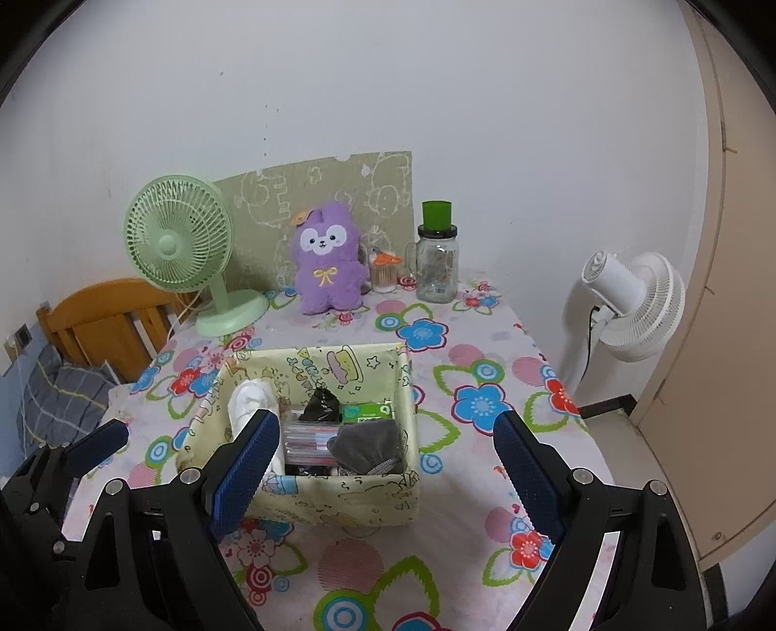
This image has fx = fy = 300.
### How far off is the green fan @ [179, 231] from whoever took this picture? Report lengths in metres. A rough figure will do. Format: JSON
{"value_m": 0.36}

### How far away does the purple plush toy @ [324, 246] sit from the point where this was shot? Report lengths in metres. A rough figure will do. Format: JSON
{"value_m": 0.52}

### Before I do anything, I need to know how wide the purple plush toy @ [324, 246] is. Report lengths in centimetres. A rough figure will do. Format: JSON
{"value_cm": 12}

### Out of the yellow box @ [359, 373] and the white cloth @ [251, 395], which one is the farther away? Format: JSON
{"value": "yellow box"}

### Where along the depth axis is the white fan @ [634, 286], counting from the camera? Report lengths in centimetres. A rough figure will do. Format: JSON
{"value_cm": 50}

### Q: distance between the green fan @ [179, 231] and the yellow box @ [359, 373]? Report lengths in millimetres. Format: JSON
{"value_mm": 359}

